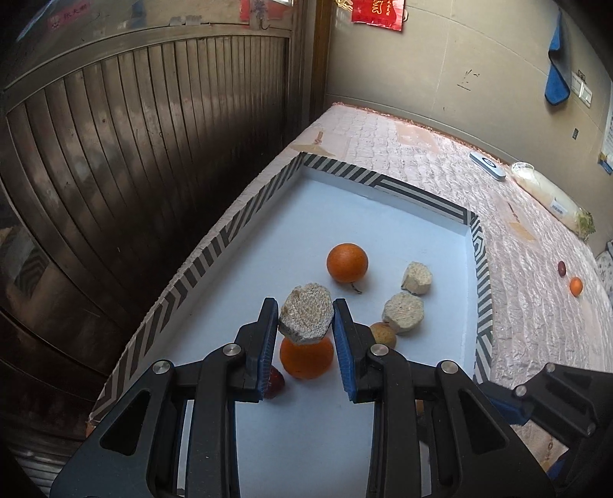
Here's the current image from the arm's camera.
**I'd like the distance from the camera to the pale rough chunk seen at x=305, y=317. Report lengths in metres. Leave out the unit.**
0.108

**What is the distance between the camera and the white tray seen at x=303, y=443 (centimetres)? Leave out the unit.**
11.3

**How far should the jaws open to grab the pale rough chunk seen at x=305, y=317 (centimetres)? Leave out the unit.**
2.4

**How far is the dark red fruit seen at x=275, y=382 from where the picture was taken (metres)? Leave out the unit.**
0.125

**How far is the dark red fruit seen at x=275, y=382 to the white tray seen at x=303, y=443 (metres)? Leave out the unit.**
0.048

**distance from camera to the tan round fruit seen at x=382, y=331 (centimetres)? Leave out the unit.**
14.5

